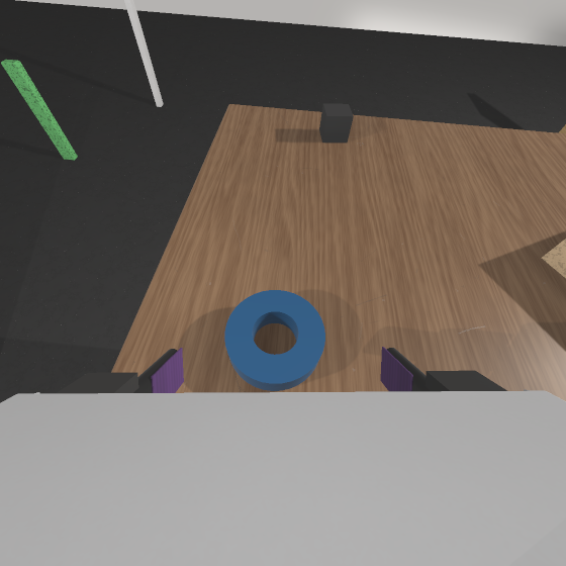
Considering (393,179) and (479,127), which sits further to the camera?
(479,127)

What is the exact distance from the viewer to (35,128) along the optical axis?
181.5 centimetres

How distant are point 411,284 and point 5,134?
2.592 metres

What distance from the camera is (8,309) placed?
108.2cm

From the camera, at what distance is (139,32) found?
170.4 centimetres

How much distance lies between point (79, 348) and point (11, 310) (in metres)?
0.350

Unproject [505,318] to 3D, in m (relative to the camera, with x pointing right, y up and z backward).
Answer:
(0.183, -0.029, -0.227)

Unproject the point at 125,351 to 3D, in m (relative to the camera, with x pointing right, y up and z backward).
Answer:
(-0.113, -0.049, -0.199)

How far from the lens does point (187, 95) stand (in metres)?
2.175

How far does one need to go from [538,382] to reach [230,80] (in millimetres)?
2892

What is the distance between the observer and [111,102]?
2.059 metres

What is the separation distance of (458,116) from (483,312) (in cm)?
264.0

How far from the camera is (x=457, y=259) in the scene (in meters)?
0.261

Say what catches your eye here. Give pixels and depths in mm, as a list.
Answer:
- block (336, 122): 347 mm

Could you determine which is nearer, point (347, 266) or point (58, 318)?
point (347, 266)

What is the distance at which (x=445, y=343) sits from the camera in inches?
8.37

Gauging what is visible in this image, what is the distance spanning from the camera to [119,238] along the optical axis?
1.315 metres

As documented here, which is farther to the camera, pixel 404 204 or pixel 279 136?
pixel 279 136
